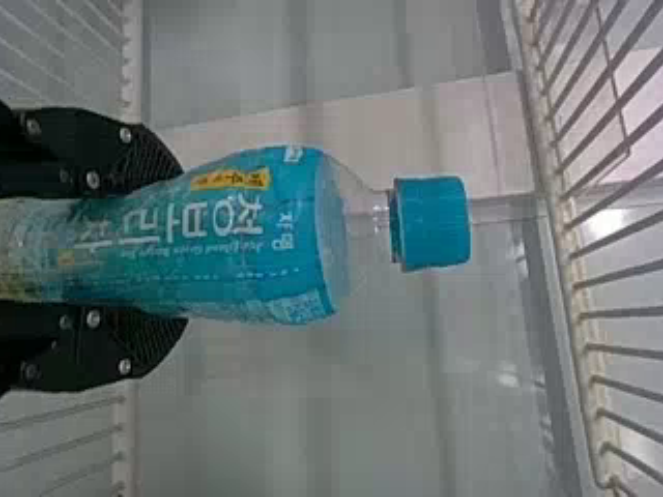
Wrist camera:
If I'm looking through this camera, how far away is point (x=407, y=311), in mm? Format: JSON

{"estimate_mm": 296}

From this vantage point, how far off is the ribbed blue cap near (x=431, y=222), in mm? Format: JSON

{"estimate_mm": 130}

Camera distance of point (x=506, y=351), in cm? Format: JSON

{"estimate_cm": 28.2}

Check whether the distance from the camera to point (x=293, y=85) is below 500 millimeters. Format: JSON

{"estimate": true}

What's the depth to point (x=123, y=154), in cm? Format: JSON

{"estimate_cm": 15.4}

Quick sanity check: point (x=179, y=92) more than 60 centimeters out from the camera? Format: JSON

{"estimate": false}

